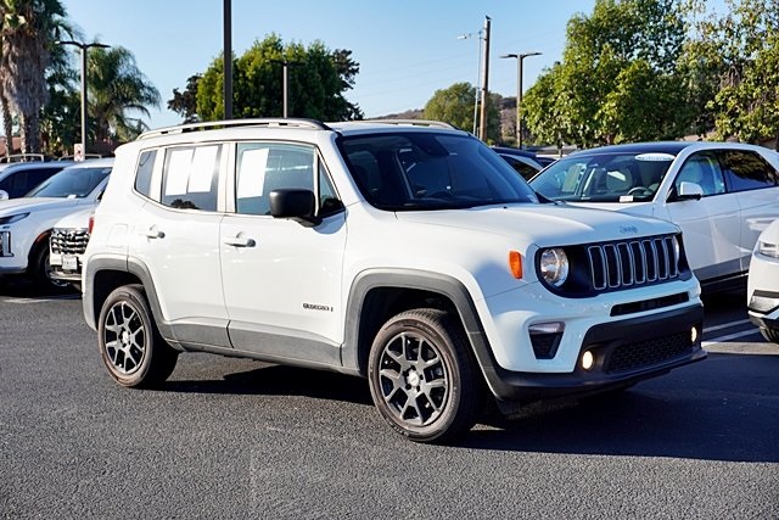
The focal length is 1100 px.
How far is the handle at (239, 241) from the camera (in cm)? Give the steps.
Edges: (225, 239), (255, 244)
True size ≈ 17.5 cm
Apparent size = √((255 − 225)² + (244 − 239)²) = 30 px
Depth = focal length × true size / apparent size = 1100 × 17.5 / 30 = 641.7 cm
